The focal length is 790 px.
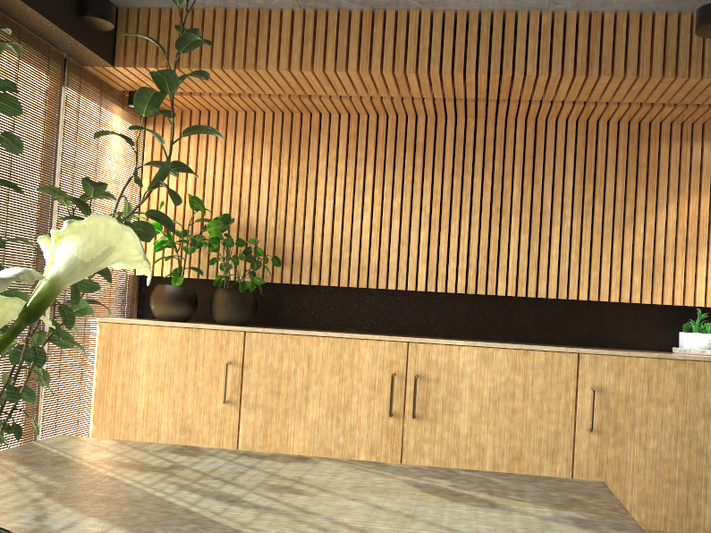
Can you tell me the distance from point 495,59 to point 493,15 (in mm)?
347

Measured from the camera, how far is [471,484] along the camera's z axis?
228 cm

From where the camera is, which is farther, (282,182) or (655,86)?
(282,182)

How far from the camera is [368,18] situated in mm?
5464

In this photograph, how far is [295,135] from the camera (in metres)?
6.66

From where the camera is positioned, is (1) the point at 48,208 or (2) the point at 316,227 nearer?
(1) the point at 48,208

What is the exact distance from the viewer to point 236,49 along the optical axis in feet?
18.3

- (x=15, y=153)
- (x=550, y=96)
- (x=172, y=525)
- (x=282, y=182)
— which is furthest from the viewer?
(x=282, y=182)

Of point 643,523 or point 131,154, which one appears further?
point 131,154

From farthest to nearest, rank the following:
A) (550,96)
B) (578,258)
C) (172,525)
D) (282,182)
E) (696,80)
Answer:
(282,182) → (578,258) → (550,96) → (696,80) → (172,525)

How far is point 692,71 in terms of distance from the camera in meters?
5.12

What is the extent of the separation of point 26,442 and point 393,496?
12.9ft

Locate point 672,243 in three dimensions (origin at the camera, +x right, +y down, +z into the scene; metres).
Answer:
(2.46, -0.18, 6.15)

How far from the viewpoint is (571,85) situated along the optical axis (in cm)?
552

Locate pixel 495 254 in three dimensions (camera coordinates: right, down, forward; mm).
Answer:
(1125, -96, 6341)

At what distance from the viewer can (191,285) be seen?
22.7ft

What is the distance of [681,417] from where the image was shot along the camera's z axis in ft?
17.9

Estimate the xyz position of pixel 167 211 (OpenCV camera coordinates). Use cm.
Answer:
(-159, -46, 678)

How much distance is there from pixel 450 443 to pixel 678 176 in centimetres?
274

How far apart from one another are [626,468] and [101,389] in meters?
3.94

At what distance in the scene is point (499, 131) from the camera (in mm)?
6412

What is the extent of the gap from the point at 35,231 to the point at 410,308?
2962 mm

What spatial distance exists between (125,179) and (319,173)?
5.20ft
